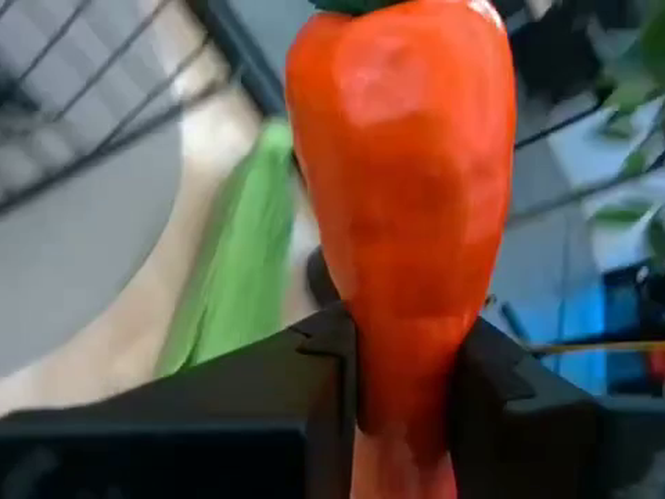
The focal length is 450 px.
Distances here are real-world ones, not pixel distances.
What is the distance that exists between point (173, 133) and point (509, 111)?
0.316 meters

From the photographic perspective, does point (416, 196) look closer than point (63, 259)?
Yes

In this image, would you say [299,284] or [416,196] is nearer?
[416,196]

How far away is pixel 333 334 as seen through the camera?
85 mm

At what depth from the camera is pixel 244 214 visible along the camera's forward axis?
1.045ft

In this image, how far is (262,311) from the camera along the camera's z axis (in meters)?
0.294

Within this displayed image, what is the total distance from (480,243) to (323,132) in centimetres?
3.1

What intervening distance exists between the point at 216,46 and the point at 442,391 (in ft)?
1.323

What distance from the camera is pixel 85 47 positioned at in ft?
1.023

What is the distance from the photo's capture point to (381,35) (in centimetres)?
6.7

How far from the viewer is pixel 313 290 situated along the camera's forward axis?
0.394 m

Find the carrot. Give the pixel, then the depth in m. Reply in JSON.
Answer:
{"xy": [403, 208], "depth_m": 0.072}

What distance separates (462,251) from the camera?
2.89 inches

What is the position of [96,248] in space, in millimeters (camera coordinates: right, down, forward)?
(-142, 0, 277)

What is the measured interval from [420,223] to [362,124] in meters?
0.018

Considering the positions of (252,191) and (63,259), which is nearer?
(63,259)

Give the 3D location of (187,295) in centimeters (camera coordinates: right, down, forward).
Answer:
(-9.6, 3.1, 30.3)

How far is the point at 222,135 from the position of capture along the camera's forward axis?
1.237 ft
